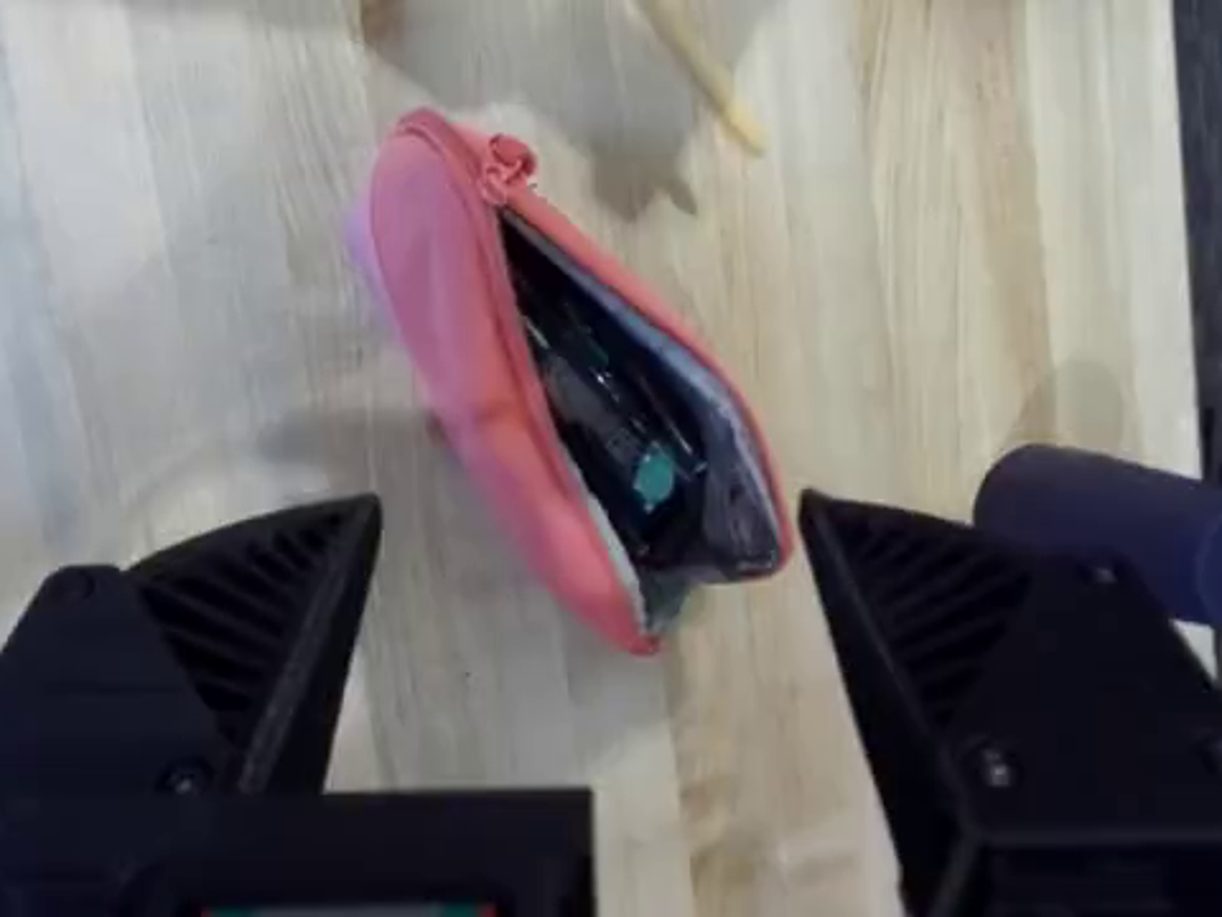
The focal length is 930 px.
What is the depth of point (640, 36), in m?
0.417
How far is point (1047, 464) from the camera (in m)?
0.450
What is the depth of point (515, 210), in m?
0.322
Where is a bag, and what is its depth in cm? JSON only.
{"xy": [586, 406], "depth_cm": 39.8}
